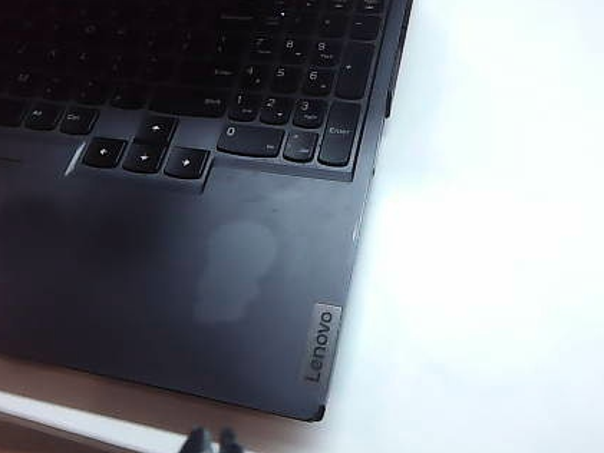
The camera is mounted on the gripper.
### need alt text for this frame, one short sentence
A dark laptop with part of its keyboard and palm rest showing, on a bright surface.

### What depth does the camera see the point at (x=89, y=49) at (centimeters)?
That's 33.1 centimeters.

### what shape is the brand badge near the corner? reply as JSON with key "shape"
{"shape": "rectangle"}

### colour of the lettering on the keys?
white

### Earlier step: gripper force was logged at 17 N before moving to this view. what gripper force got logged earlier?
17 N

